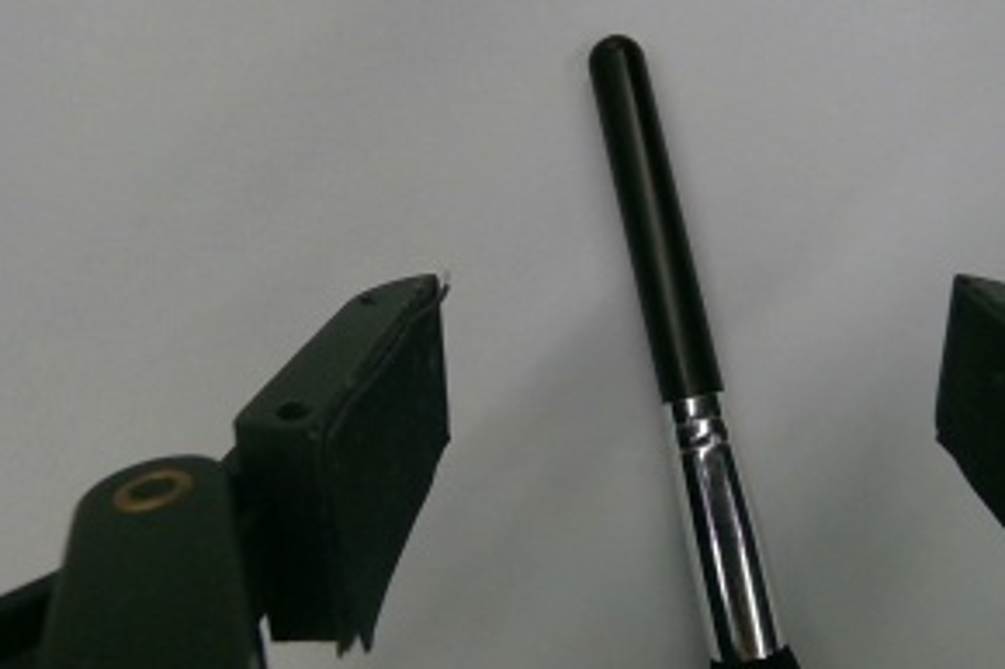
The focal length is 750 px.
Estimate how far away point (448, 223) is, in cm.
15.6
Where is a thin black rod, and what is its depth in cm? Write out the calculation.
Position in the image: (677, 324)
Edge pixels: (614, 35), (692, 394)
Apparent size = sqrt((692 - 614)**2 + (394 - 35)**2) = 367 px
Actual size ~ 7.3 cm
Distance = focal length * actual size / apparent size = 750 * 7.3 / 367 = 14.9 cm
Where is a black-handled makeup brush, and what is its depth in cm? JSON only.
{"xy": [753, 663], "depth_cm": 12.9}
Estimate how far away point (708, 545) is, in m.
0.13
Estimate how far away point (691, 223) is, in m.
0.15
